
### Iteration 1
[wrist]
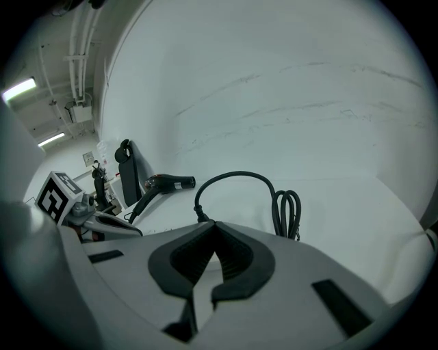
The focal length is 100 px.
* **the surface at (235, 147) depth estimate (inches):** 13.0
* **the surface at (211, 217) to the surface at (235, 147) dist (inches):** 8.8
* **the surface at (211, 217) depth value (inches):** 9.1

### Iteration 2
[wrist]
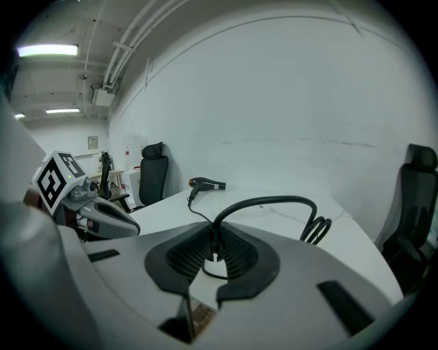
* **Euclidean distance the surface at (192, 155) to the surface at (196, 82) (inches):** 25.6
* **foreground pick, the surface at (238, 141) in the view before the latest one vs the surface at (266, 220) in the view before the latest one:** surface at (266, 220) in the view before the latest one
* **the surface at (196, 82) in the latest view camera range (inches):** 28.0
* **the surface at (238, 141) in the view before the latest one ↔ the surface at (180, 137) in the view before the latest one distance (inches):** 10.6
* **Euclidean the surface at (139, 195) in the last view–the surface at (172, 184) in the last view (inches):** 19.5
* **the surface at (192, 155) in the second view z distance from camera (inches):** 33.8
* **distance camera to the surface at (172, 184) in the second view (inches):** 42.2
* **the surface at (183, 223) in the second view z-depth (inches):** 13.9
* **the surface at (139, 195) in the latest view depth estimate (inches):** 42.4
